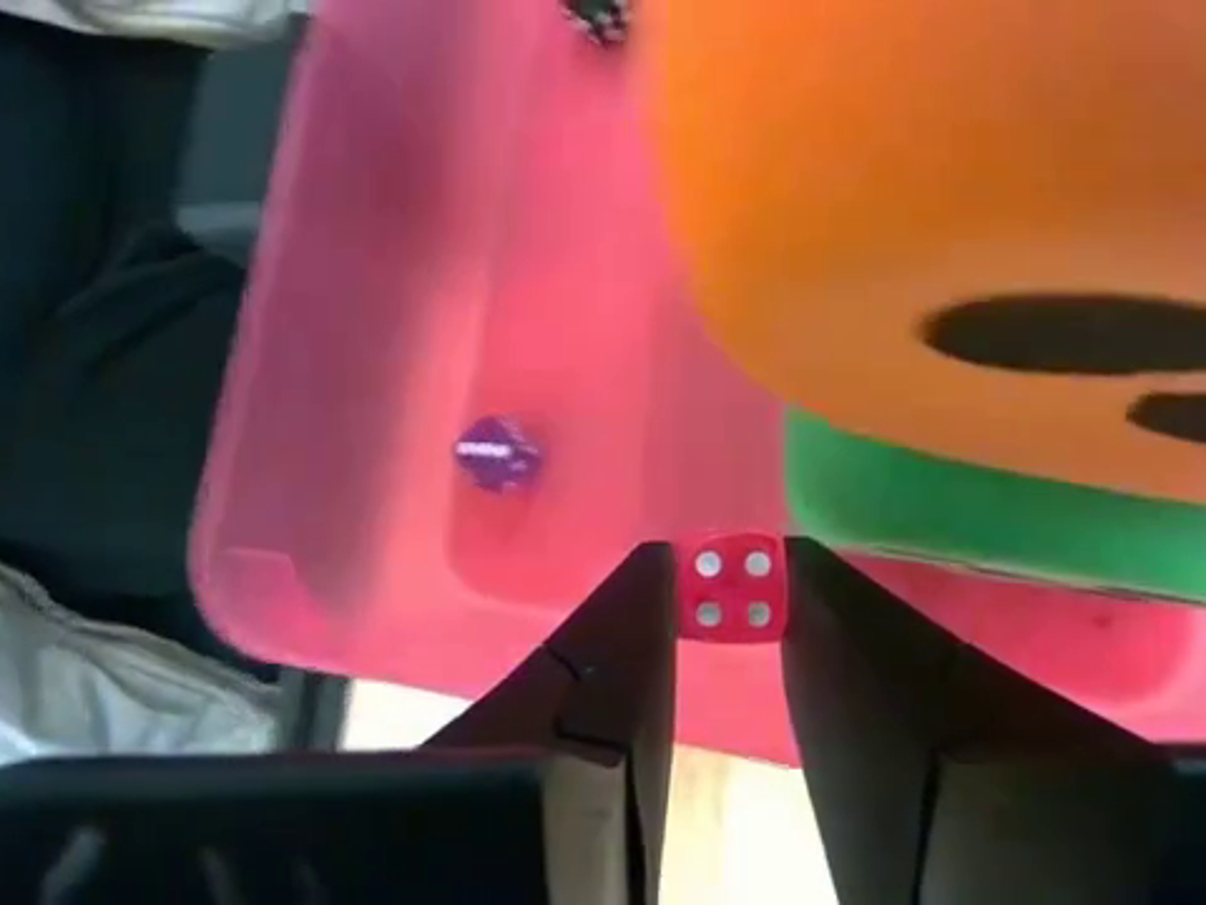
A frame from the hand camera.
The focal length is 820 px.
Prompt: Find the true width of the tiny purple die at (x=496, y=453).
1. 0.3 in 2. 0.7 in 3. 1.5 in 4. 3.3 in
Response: 2

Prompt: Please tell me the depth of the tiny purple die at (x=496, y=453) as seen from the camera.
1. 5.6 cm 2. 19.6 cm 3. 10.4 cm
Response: 2

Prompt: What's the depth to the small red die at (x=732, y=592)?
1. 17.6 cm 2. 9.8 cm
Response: 2

